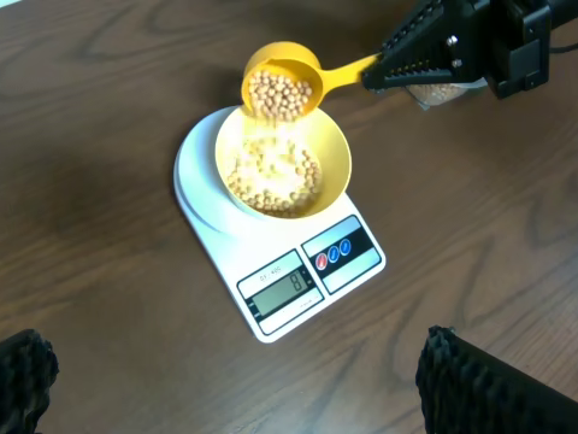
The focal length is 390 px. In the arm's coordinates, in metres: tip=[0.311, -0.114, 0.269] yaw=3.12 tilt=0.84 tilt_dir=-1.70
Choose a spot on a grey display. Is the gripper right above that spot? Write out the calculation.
Grey display: at (282, 286)
Where the gripper would land: (203, 368)
Error right in the picture ≈ 0.070 m
Error up in the picture ≈ 0.073 m
Picture right, in the arm's axes = (cos(yaw), sin(yaw)) = (cos(3.12), sin(3.12)) = (-1.000, 0.022)
Picture up, in the arm's axes = (-sin(yaw), cos(yaw)) = (-0.022, -1.000)
Move = error right × picture right + error up × picture up = 0.070 × (-1.000, 0.022) + 0.073 × (-0.022, -1.000) = (-0.072, -0.071) m
New position = tip + move = (0.311, -0.114) + (-0.072, -0.071) = (0.239, -0.185) m
Distance to move = √((-0.072)² + (-0.071)²) = 0.101 m
Lined up (within 0.02 m)? 0.101 ≥ 0.02, so no
